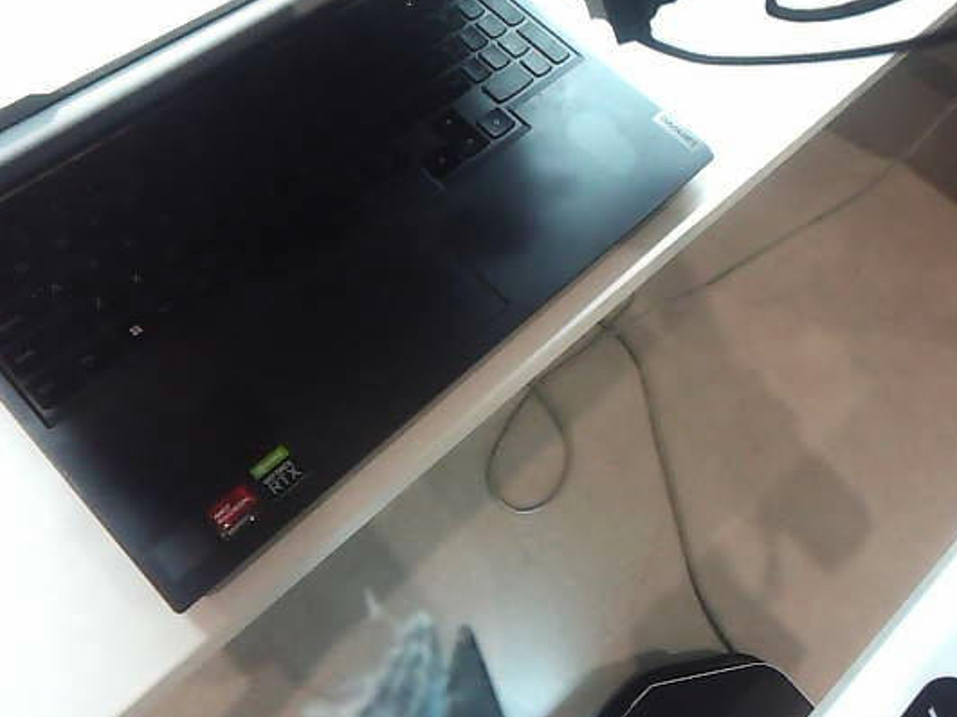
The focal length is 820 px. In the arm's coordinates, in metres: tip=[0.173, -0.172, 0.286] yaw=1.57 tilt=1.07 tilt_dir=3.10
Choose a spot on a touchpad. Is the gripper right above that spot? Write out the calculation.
Touchpad: at (377, 317)
Spot straight below the gripper: below the image
Error right in the image ≈ -0.044 m
Error up in the image ≈ 0.192 m
Image right, in the arm's axes = (cos(yaw), sin(yaw)) = (cos(1.57), sin(1.57)) = (0.001, 1.000)
Image up, in the arm's axes = (-sin(yaw), cos(yaw)) = (-1.000, 0.001)
Move = error right · image right + error up · image up = -0.044 · (0.001, 1.000) + 0.192 · (-1.000, 0.001) = (-0.192, -0.044) m
New position = tip + move = (0.173, -0.172) + (-0.192, -0.044) = (-0.019, -0.216) m
Distance to move = √((-0.192)² + (-0.044)²) = 0.197 m
Lined up (within 0.02 m)? 0.197 ≥ 0.02, so no
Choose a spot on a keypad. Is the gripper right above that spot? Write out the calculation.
Keypad: at (197, 236)
Spot straight below the gripper: below the image
Error right in the image ≈ -0.134 m
Error up in the image ≈ 0.227 m
Image right, in the arm's axes = (cos(yaw), sin(yaw)) = (cos(1.57), sin(1.57)) = (0.001, 1.000)
Image up, in the arm's axes = (-sin(yaw), cos(yaw)) = (-1.000, 0.001)
Move = error right · image right + error up · image up = -0.134 · (0.001, 1.000) + 0.227 · (-1.000, 0.001) = (-0.227, -0.134) m
New position = tip + move = (0.173, -0.172) + (-0.227, -0.134) = (-0.054, -0.306) m
Distance to move = √((-0.227)² + (-0.134)²) = 0.264 m
Lined up (within 0.02 m)? 0.264 ≥ 0.02, so no
